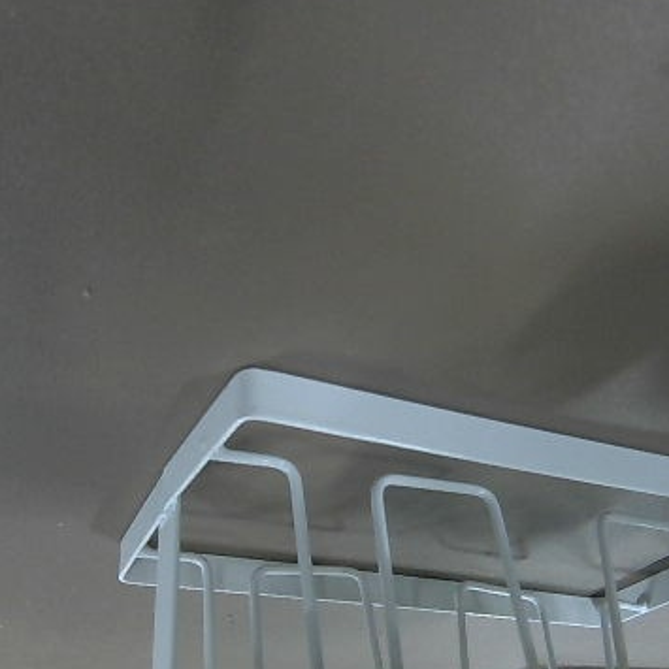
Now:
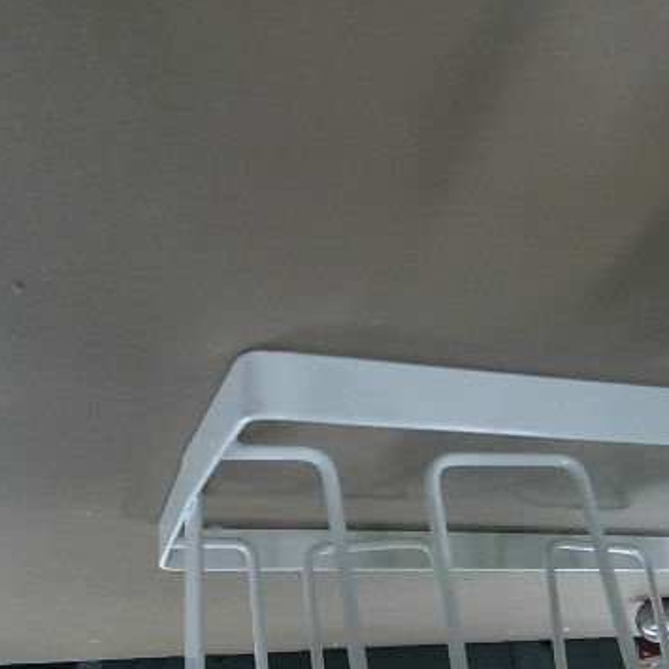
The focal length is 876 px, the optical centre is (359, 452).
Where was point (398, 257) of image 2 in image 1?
[376, 297]
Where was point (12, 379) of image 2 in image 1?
[47, 376]
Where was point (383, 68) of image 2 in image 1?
[391, 156]
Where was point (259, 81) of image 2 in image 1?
[307, 155]
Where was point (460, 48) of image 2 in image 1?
[443, 148]
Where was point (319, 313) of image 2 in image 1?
[308, 340]
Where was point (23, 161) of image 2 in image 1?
[126, 192]
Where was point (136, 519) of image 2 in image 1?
[102, 534]
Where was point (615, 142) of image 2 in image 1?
[537, 225]
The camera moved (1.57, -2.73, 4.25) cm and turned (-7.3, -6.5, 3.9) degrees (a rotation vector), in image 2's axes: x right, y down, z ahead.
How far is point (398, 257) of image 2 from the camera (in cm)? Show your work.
Match in image 1: (376, 297)
Lens distortion: small
Corrected for the turn = (376, 297) rotated by (7.3, 6.5, -3.9) degrees = (463, 172)
Disparity in y = 172 - 257 = -85 px
Pixels from centre = 172 - 452 = -280 px
Depth = (focal length × move down - pixels from centre × move ahead) / disparity = (876 × (-2.73) - (-280) × 4.25) / (-85) = (-2391.48 - (-1190)) / (-85) = -1201.48 / (-85) = 14.1 cm
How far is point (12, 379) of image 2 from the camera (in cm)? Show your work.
Match in image 1: (47, 376)
Lens distortion: small
Corrected for the turn = (47, 376) rotated by (7.3, 6.5, -3.9) degrees = (143, 284)
Disparity in x = 143 - 12 = 131 px
Pixels from centre = 143 - 359 = -216 px
Depth = (focal length × move right - pixels from centre × move ahead) / disparity = (876 × 1.57 - (-216) × 4.25) / 131 = (1375.32 - (-918)) / 131 = 2293.32 / 131 = 17.5 cm
